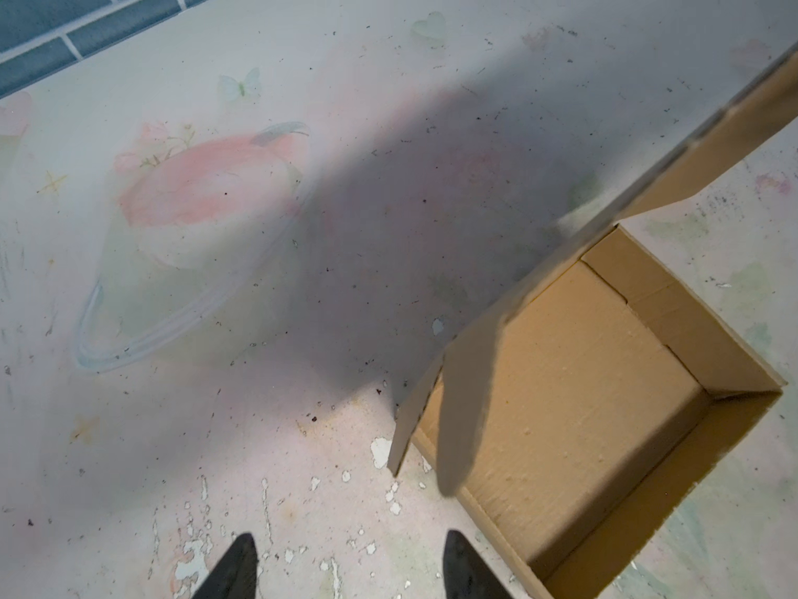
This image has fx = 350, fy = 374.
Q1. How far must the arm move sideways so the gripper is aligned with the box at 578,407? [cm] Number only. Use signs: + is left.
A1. -17.6

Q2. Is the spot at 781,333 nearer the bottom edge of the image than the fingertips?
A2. no

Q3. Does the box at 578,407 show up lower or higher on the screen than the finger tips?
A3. higher

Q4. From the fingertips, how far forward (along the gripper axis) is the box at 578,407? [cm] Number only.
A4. 15.2

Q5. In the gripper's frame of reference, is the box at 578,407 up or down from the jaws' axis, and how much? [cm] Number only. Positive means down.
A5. 7.0

